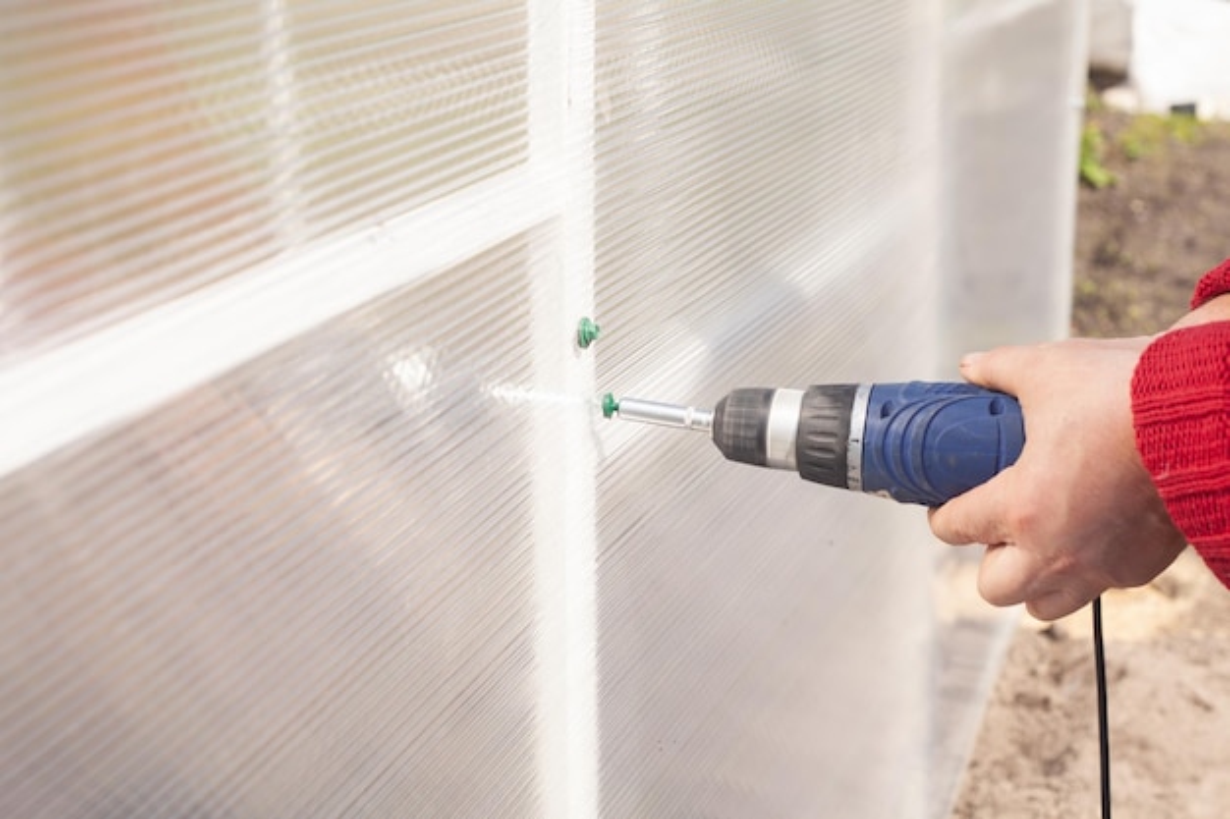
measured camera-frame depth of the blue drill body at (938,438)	85 cm
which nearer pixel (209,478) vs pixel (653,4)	pixel (209,478)
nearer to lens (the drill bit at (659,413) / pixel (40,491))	pixel (40,491)
